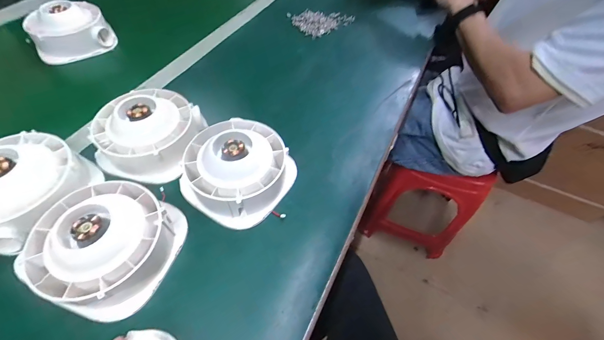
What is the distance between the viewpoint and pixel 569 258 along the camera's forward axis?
4.097 ft

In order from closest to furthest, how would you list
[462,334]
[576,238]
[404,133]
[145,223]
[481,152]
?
[145,223], [481,152], [404,133], [462,334], [576,238]

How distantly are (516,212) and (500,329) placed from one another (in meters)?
0.545

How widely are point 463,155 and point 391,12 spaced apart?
1.270ft

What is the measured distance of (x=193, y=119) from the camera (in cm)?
41.0

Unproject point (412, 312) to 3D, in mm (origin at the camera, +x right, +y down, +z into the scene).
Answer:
(398, 513, 1007)

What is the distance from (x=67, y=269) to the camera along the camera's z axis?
26.8 cm

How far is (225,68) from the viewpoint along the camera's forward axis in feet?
1.766

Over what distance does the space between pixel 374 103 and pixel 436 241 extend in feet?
2.349

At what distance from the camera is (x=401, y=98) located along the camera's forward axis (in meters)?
0.511

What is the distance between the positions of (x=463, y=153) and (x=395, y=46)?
304mm

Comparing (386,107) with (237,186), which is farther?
(386,107)

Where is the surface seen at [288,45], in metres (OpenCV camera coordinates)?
(-0.028, -0.260, 0.587)

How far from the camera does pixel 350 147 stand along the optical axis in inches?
17.52

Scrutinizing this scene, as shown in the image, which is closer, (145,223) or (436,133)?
(145,223)

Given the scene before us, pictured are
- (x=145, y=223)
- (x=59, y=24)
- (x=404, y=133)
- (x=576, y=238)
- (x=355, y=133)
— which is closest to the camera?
(x=145, y=223)

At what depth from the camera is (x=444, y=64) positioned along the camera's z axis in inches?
29.47

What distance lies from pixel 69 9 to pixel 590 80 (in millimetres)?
904

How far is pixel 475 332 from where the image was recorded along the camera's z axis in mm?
948

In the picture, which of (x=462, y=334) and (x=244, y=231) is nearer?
(x=244, y=231)

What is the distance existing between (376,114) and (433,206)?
827 mm

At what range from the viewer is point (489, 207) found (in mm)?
1292

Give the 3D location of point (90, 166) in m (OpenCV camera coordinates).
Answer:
(-0.297, -0.005, 0.395)
